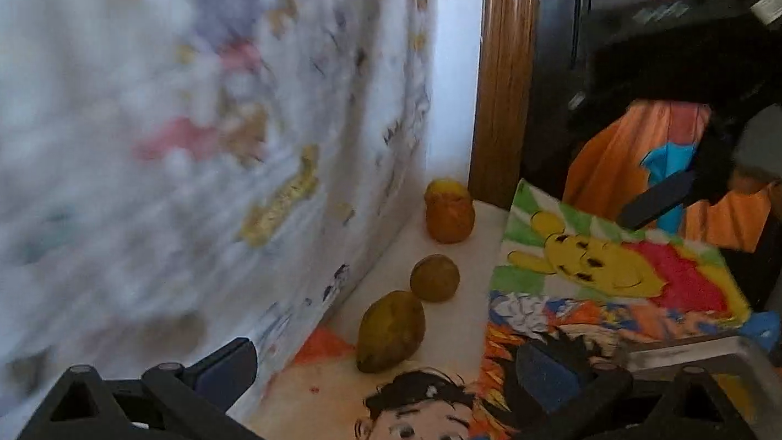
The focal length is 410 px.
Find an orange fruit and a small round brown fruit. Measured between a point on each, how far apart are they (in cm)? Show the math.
Orange fruit: pixel (450, 217), depth ≈ 49.7 cm
Small round brown fruit: pixel (434, 278), depth ≈ 39.6 cm
Difference across the image ≈ 7.2 cm
Depth difference = 49.7 − 39.6 = 10.1 cm
Straight-line distance = √(difference across the image² + depth difference²) = √(7.2² + 10.1²) = 12.4 cm
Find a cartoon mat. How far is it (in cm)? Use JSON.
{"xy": [620, 268], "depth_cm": 47.3}
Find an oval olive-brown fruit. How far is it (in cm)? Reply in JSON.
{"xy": [390, 338], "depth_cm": 30.1}
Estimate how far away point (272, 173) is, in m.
0.184
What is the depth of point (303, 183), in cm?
21.1
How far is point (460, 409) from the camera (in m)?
0.282
